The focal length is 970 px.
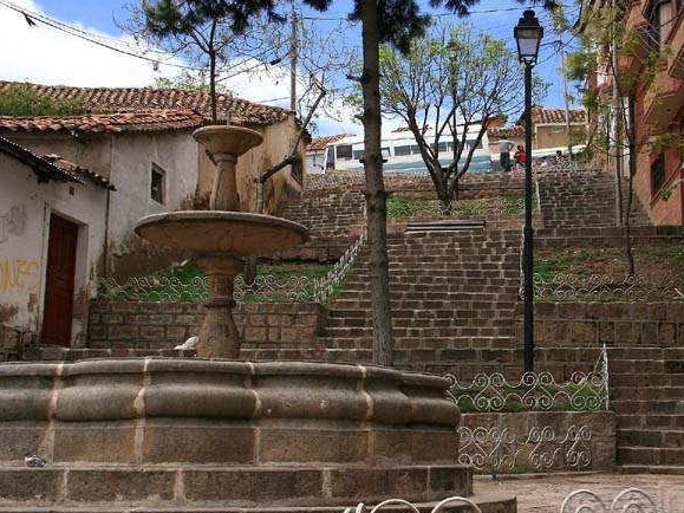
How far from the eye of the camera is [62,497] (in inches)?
211

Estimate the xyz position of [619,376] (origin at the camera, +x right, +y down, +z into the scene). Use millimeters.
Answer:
(3732, 1612, 12949)

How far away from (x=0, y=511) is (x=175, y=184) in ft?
56.5

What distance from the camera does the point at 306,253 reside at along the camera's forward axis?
70.0 ft

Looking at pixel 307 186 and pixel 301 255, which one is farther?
pixel 307 186

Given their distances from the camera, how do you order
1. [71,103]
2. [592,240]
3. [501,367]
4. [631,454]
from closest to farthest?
[631,454] → [501,367] → [592,240] → [71,103]

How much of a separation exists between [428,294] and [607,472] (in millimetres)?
6521

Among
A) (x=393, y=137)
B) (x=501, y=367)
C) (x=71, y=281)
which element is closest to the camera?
(x=501, y=367)

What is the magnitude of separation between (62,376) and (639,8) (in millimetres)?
21551

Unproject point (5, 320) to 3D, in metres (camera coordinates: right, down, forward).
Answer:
(-4.96, 0.95, 14.50)

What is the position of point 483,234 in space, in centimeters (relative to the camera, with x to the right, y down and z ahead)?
(310, -48, 2119)

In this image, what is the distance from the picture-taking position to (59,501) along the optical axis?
5.35m

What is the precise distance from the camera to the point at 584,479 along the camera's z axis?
10.5 metres

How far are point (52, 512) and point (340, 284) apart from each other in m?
12.9

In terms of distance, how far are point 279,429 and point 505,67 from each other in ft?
86.1

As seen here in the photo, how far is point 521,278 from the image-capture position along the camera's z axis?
17815 mm

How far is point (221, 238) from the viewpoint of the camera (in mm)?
7762

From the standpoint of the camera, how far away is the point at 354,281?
17.9 metres

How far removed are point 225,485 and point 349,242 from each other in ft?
53.9

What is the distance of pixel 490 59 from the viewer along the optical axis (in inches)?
1190

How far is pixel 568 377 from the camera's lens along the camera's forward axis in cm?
1369

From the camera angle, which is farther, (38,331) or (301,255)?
(301,255)

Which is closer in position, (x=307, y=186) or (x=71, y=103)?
(x=71, y=103)
